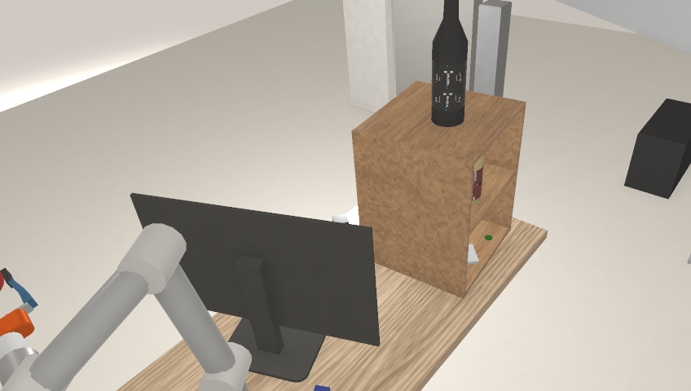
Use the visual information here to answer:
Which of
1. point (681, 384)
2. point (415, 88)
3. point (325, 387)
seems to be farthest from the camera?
point (681, 384)

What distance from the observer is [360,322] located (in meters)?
1.113

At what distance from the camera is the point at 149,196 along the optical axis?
3.601 ft

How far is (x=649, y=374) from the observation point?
2.083 m

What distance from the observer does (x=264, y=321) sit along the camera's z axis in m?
1.173

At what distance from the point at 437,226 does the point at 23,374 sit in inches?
33.56

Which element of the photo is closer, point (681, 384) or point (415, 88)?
point (415, 88)

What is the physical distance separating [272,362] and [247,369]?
0.207 m

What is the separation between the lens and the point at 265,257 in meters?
1.088

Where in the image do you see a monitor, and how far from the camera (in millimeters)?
(275,278), 1117 millimeters

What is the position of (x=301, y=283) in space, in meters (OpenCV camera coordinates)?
(-0.089, 0.179, 1.099)

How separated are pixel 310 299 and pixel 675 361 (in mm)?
1755

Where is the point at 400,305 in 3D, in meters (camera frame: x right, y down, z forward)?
(0.136, 0.273, 1.333)

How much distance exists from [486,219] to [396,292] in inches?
14.80

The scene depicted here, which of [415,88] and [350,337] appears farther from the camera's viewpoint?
[415,88]

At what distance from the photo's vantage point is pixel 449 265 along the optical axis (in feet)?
4.274

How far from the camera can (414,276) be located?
1.400 meters

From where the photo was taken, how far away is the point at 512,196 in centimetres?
145.8
